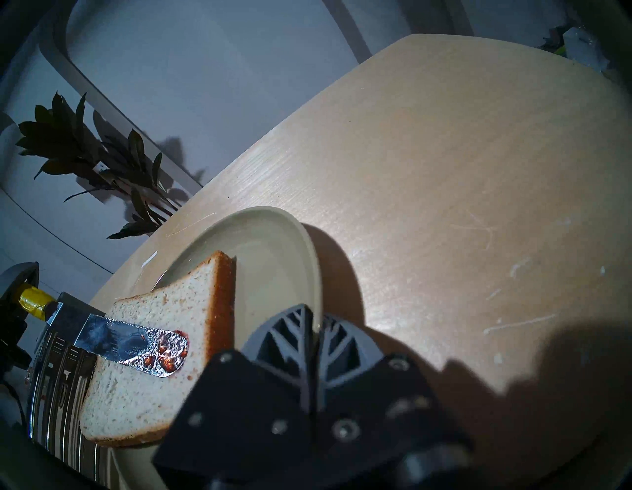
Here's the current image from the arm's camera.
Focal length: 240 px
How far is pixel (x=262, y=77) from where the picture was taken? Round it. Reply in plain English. Measured from the camera, pixel (x=262, y=77) is 48 in away.
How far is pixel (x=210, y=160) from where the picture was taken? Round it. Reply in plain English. Measured from the camera, pixel (x=210, y=160) is 63 in away.
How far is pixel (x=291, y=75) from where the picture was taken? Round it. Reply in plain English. Measured from the camera, pixel (x=291, y=75) is 48 in away.
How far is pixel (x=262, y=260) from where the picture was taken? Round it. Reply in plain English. Measured from the camera, pixel (x=262, y=260) is 6 in away.
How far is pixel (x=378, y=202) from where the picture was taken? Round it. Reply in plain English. Measured from the camera, pixel (x=378, y=202) is 6 in away.
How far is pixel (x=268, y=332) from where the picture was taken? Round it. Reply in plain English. Measured from the camera, pixel (x=268, y=332) is 3 in away.
